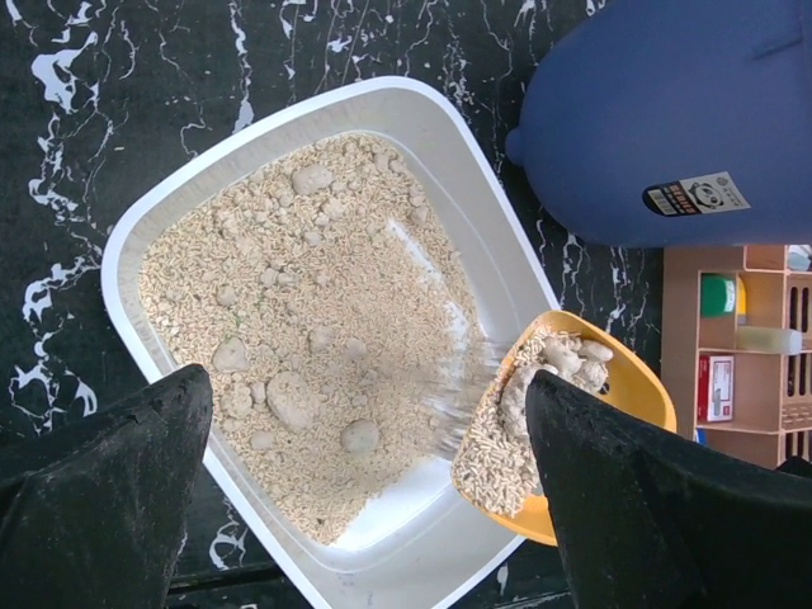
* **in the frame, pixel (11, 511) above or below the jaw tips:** below
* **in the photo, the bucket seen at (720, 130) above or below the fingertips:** above
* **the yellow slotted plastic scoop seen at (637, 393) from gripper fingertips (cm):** 18.7
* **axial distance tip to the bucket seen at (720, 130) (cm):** 19.7
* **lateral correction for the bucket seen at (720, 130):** right
